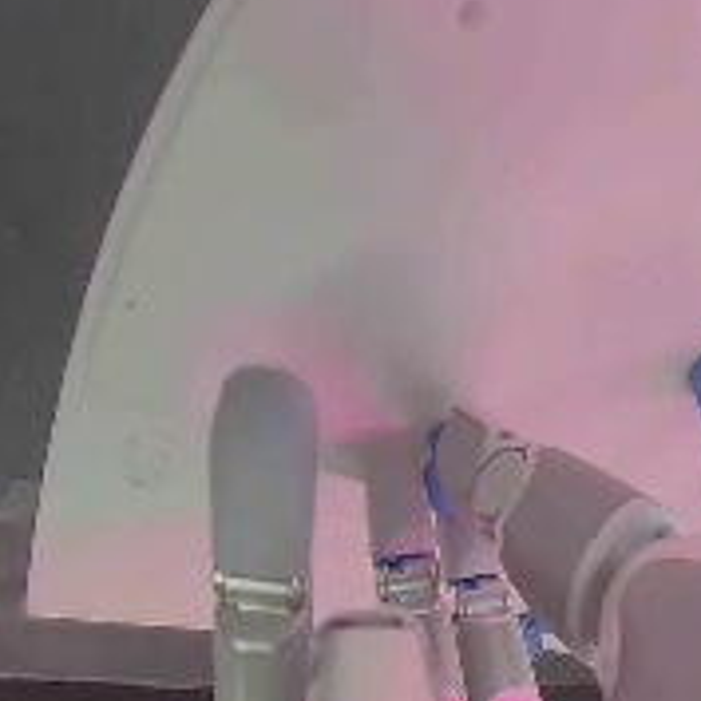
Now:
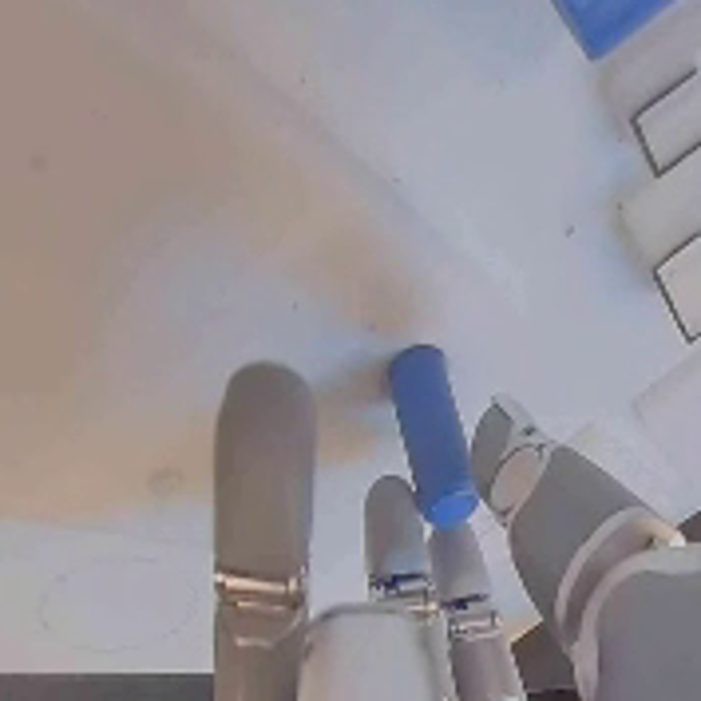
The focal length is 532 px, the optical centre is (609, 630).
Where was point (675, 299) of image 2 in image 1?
out of view
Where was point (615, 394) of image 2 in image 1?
out of view
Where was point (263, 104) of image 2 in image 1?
[681, 59]
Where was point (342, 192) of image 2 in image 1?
out of view
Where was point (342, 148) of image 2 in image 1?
out of view
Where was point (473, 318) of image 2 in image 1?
out of view
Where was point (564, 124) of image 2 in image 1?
out of view
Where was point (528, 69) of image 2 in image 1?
out of view
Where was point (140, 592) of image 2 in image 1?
[333, 549]
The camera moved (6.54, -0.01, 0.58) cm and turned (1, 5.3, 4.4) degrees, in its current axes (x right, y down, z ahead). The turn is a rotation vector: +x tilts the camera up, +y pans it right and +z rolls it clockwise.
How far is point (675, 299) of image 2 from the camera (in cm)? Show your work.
Match in image 1: out of view, so can't triangulate
Depth by eye: about 14.4 cm
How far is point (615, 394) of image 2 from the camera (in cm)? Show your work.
Match in image 1: out of view, so can't triangulate
Depth by eye: about 20.7 cm
